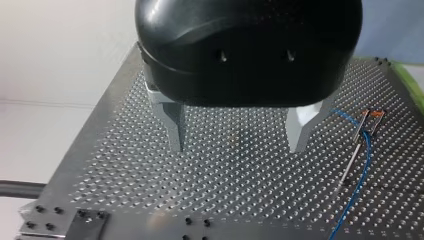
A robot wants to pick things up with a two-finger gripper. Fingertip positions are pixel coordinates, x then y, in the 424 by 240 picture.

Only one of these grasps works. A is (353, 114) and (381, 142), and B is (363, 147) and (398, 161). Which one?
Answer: A

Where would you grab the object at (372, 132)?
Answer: [[351, 123], [384, 134]]

